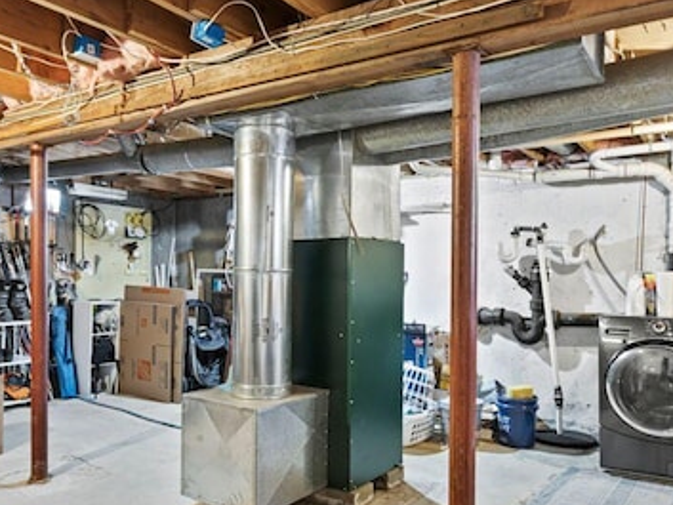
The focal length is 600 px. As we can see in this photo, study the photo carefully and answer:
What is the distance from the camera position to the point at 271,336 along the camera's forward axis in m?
3.01

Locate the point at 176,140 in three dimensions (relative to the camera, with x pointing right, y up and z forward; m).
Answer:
(-1.18, 0.82, 4.55)

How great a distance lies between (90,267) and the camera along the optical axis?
685 centimetres

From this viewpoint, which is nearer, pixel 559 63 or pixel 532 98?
pixel 559 63

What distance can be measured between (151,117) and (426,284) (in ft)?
10.5

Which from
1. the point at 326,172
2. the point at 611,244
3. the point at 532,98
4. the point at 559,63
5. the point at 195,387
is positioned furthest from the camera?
the point at 195,387

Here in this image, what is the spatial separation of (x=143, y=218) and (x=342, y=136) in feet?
15.4

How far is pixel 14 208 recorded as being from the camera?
6.19 meters

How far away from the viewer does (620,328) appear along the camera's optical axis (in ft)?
12.5

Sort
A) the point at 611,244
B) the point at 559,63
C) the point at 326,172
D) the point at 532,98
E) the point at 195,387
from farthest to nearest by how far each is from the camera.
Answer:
the point at 195,387, the point at 611,244, the point at 326,172, the point at 532,98, the point at 559,63

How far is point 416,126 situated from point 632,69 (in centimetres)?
102

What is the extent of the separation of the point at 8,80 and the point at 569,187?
4.12 metres

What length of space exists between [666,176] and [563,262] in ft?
3.21

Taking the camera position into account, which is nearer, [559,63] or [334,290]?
[559,63]

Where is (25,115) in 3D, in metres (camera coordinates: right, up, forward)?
(-1.90, 0.83, 3.79)

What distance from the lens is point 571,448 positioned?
4.29 m

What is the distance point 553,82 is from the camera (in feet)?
7.97

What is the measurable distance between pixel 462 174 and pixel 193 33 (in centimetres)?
136

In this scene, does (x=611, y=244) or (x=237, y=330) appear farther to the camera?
(x=611, y=244)

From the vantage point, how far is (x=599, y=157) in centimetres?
460

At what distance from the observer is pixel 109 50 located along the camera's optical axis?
10.7 ft

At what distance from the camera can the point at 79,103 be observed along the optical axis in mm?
3495

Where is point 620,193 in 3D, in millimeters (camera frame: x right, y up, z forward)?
(2254, 456, 4801)
